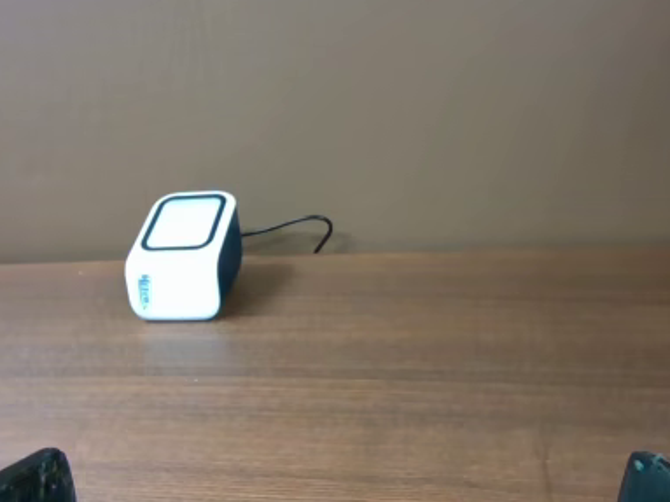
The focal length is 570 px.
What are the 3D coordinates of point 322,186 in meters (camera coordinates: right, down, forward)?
(-0.013, -0.070, 0.619)

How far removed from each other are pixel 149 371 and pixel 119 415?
54 millimetres

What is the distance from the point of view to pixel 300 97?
0.58 m

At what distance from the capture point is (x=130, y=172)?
643mm

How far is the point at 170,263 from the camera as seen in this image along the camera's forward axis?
0.51 meters

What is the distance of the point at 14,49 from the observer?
0.60 m

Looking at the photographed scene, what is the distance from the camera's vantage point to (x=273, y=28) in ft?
1.83

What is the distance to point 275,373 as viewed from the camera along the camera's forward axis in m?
0.44

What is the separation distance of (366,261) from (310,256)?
6.7 cm

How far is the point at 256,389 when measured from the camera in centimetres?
42.3

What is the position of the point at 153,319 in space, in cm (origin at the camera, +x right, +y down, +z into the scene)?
(-16.9, 6.4, 53.0)

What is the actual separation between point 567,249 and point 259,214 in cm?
33.5

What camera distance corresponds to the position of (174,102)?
603 mm

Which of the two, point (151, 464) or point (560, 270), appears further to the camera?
point (560, 270)

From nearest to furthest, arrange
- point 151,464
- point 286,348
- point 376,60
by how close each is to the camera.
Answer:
1. point 151,464
2. point 286,348
3. point 376,60

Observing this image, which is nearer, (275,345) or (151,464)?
(151,464)

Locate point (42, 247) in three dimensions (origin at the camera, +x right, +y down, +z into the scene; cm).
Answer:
(-35.9, -0.4, 70.3)

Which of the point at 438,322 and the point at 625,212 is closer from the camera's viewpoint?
the point at 438,322

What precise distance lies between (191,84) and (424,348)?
36.1cm

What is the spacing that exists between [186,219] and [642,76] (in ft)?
1.48

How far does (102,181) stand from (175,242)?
18.6 cm

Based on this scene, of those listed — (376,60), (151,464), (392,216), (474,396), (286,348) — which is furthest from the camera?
(392,216)

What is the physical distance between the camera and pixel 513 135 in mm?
566
